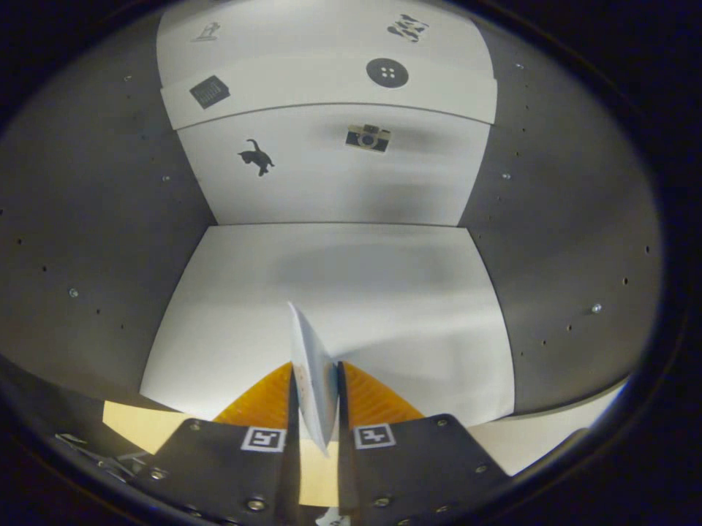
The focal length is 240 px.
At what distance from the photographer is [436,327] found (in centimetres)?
20.7

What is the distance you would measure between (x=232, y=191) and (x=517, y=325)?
0.361 meters

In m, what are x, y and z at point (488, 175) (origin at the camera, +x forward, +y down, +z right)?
(0.224, -0.114, 0.161)

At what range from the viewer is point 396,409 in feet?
0.284

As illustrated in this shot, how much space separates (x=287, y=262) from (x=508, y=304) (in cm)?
23.9

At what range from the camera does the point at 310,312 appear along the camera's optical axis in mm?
215

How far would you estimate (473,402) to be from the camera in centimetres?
15.5

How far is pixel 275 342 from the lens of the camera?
0.191 metres

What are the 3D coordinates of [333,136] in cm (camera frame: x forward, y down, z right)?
(22.1, -15.3, -1.4)

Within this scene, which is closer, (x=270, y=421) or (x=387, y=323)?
(x=270, y=421)

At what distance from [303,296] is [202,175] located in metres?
0.215

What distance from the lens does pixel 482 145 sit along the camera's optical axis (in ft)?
0.711

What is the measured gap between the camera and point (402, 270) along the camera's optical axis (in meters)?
0.251

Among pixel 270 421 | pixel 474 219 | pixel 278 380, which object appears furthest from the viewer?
pixel 474 219

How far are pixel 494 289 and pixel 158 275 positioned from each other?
1.180 ft

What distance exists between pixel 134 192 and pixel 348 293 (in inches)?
9.43

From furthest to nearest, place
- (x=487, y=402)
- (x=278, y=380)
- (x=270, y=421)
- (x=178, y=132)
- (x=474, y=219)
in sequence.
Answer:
(x=474, y=219) > (x=178, y=132) > (x=487, y=402) > (x=278, y=380) > (x=270, y=421)

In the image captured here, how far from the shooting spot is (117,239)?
5.10 inches

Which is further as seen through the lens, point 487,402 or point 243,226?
point 243,226

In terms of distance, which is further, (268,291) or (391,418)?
(268,291)

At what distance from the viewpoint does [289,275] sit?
0.242 meters

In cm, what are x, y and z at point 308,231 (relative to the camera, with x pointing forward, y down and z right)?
(28.8, -4.4, -5.1)

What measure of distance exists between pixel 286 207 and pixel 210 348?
0.213 meters
